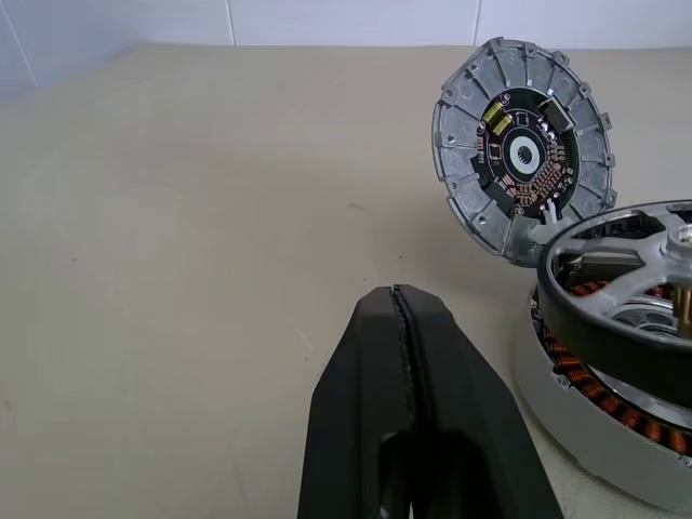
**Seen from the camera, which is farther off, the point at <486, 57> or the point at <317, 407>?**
the point at <486, 57>

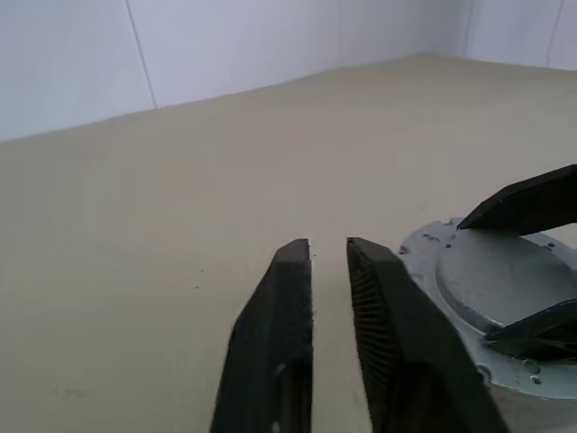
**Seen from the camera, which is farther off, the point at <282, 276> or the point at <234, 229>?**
the point at <234, 229>

